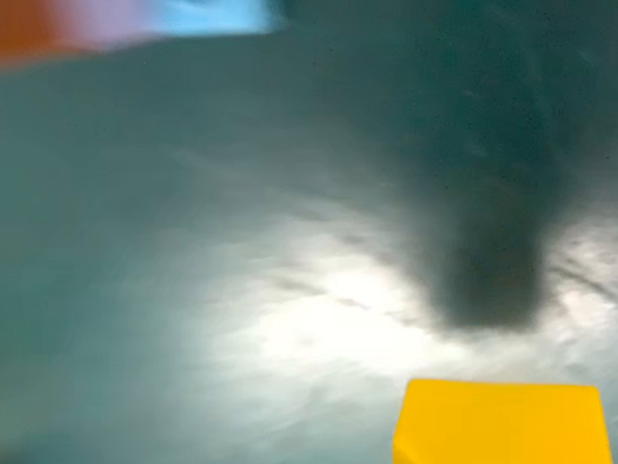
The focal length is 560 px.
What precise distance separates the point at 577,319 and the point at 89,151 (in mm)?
111

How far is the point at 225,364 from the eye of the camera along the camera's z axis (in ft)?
0.478

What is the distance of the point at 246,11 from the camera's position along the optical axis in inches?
4.30

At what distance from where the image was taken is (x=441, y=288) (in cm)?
12.5

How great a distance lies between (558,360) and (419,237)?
0.146ft

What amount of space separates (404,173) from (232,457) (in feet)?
0.275

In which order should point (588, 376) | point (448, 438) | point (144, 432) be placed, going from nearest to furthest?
1. point (448, 438)
2. point (588, 376)
3. point (144, 432)

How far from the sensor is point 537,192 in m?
0.111

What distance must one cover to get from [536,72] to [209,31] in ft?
0.211

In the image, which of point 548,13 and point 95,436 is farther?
point 95,436

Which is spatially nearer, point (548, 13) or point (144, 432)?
point (548, 13)

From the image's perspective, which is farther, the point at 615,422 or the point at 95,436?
the point at 95,436

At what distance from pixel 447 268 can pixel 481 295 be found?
0.033 feet

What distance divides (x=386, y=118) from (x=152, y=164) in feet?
0.164

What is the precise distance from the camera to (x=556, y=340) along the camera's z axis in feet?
0.401

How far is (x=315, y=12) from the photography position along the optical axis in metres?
0.111

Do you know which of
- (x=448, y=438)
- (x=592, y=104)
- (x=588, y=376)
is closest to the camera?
(x=448, y=438)

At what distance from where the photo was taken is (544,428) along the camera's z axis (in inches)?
3.14

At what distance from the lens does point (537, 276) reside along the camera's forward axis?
0.118 metres

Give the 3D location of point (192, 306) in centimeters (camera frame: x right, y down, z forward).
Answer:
(-2.4, 1.6, 14.2)

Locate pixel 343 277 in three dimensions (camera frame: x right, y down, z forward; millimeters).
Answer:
(9, 10, 130)

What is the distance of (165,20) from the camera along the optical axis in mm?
112

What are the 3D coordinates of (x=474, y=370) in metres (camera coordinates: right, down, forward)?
(0.040, 0.031, 0.130)
